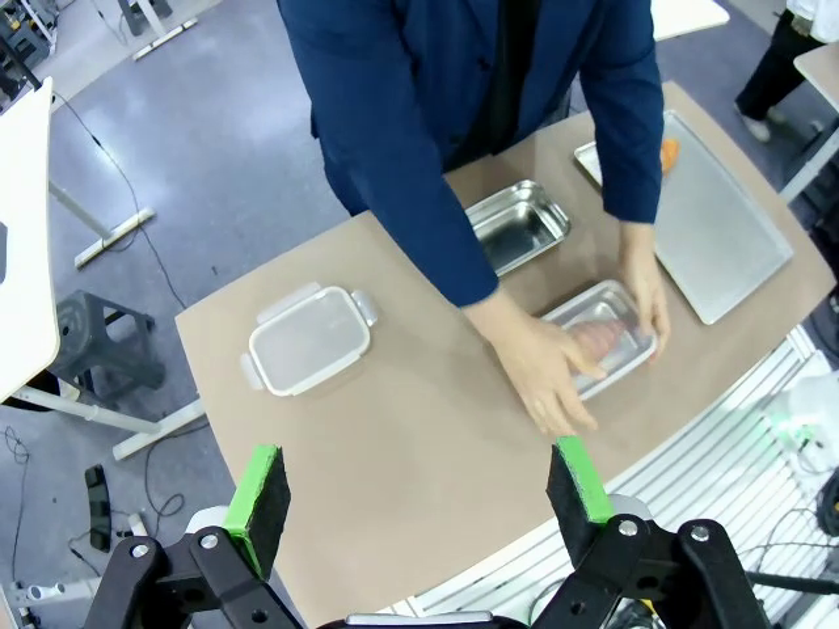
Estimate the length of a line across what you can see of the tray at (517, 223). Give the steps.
Physical span ≈ 12.5 cm
Edges: (501, 190), (536, 254)
Apparent span = sqrt((536 - 501)^2 + (254 - 190)^2) = 73 px
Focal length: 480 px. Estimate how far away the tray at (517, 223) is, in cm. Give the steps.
Depth = focal length * physical span / apparent span = 480 * 12.5 / 73 = 82.2 cm
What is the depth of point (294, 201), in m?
1.92
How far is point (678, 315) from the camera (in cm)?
73.0
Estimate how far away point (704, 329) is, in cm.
71.7
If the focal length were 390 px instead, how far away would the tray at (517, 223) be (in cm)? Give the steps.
Depth = focal length * physical span / apparent span = 390 * 12.5 / 73 = 66.8 cm
